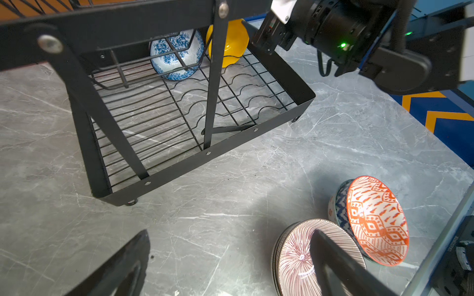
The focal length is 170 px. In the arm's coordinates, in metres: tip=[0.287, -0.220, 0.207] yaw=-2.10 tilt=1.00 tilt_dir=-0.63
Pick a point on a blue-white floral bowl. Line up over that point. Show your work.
Blue-white floral bowl: at (165, 63)
Spot straight below the gripper: (210, 245)
Error right in the picture ≈ -0.122 m
Error up in the picture ≈ 0.339 m
Picture right, in the arm's axes = (cos(yaw), sin(yaw)) = (cos(-2.10), sin(-2.10)) = (-0.505, -0.863)
Picture up, in the arm's axes = (-sin(yaw), cos(yaw)) = (0.863, -0.505)
Move = error right * picture right + error up * picture up = -0.122 * (-0.505, -0.863) + 0.339 * (0.863, -0.505) = (0.354, -0.066) m
Target = tip + move = (0.287, -0.220) + (0.354, -0.066) = (0.641, -0.286) m
Length of the move = sqrt(0.354^2 + (-0.066)^2) = 0.360 m
Lined up to begin with (within 0.02 m)? 0.360 >= 0.02, so no
